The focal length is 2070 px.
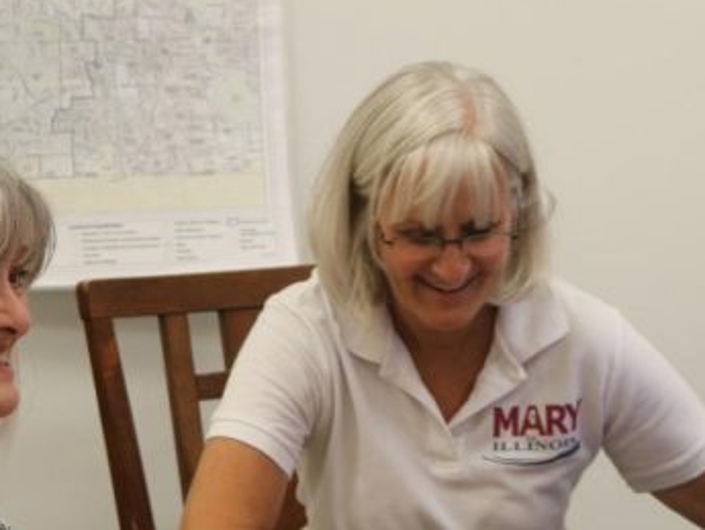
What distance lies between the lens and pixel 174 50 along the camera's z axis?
2920 mm

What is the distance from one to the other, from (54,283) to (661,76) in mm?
967

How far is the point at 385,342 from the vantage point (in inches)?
90.4

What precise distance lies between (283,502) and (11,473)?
2.50 ft

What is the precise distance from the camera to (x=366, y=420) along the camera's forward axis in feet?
7.54

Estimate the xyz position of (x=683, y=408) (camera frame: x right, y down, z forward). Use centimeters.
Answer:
(39, 17, 241)

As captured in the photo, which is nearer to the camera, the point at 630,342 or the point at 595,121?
the point at 630,342

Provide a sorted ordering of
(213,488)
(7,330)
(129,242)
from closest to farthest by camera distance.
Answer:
(7,330) < (213,488) < (129,242)

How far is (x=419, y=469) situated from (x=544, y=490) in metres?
0.15

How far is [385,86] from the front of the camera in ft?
7.58

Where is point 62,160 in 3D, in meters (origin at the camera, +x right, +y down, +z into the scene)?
(-0.40, -0.14, 2.89)

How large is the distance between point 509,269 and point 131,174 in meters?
0.77

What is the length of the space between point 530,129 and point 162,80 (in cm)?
56

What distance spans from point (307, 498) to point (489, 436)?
237 mm

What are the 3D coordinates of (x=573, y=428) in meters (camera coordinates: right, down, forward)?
(0.25, 0.19, 2.36)

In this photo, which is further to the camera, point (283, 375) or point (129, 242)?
point (129, 242)

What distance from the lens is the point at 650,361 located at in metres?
2.40

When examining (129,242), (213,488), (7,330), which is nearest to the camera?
(7,330)

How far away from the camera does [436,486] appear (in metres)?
2.31

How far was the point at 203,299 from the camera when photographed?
251 centimetres

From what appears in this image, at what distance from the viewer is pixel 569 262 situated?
311 centimetres

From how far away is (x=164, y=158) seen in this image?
9.60ft
